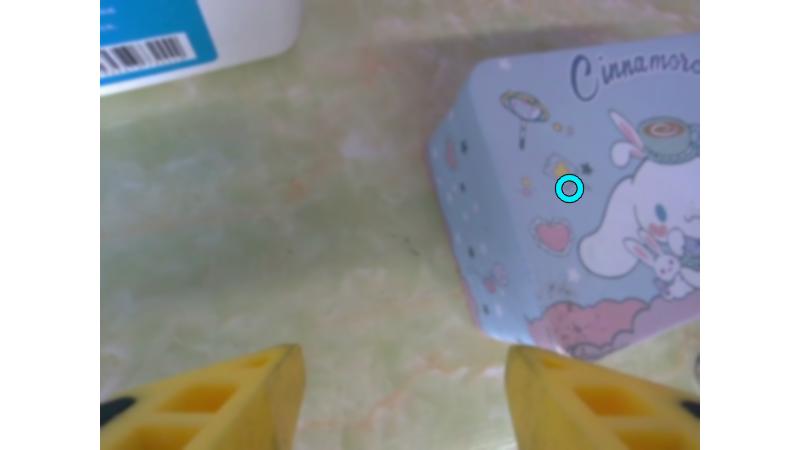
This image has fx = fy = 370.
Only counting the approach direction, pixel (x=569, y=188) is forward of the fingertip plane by 3 inches.
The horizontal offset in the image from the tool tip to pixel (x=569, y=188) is 3 inches right.
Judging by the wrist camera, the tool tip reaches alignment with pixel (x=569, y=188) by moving up.
